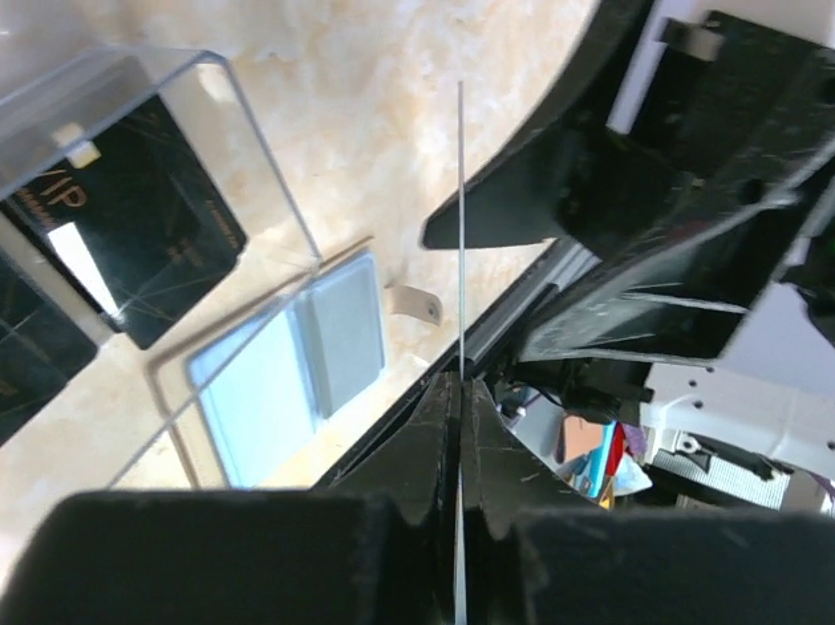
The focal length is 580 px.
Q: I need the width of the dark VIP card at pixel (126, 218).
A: 63 mm, roughly.
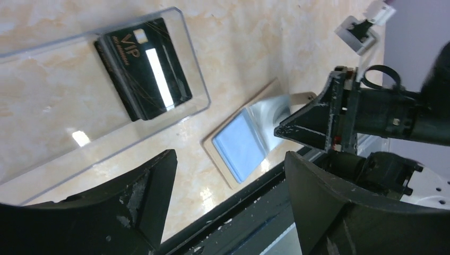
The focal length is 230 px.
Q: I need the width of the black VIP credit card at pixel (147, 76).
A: 69 mm, roughly.
